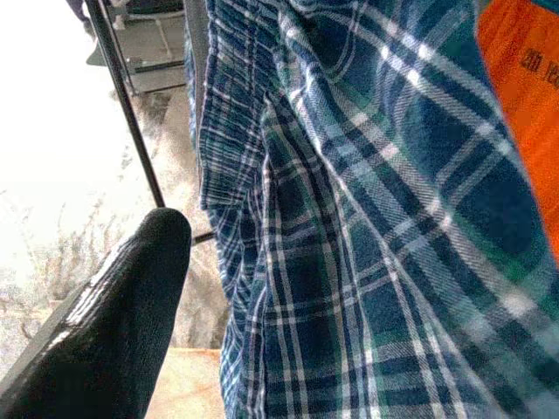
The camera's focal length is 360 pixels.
Question: Give the depth of the spot at pixel (175, 363) relative to the camera.
Answer: 69 centimetres

Question: Which is farther from the spot the photo was taken from, the spot at pixel (46, 211) or the spot at pixel (15, 314)?
Answer: the spot at pixel (46, 211)

Question: distance camera the spot at pixel (27, 275)
Answer: 78 centimetres

Question: Depth comparison between the spot at pixel (64, 249) and the spot at pixel (148, 358): which is farther?
Answer: the spot at pixel (64, 249)

Question: Give me the depth of the spot at pixel (121, 151).
Answer: 103 centimetres

Question: What distance is there between the spot at pixel (64, 249) and the spot at pixel (121, 151)?
Answer: 33 centimetres

